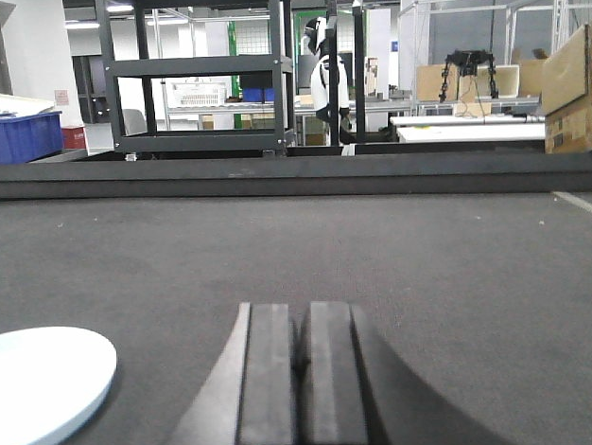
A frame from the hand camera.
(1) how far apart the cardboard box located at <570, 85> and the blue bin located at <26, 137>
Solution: Best guess: 167.1 cm.
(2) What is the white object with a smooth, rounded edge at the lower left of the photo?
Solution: It appears to be a plate or shallow dish.
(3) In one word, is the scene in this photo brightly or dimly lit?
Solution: Brightly
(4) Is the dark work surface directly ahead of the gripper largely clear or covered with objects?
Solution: The dark surface directly ahead of the gripper is largely clear.
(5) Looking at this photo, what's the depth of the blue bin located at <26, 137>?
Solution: I'd estimate 165.8 cm.
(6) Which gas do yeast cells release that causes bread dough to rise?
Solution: Yeast cells release carbon dioxide, which causes bread dough to rise.
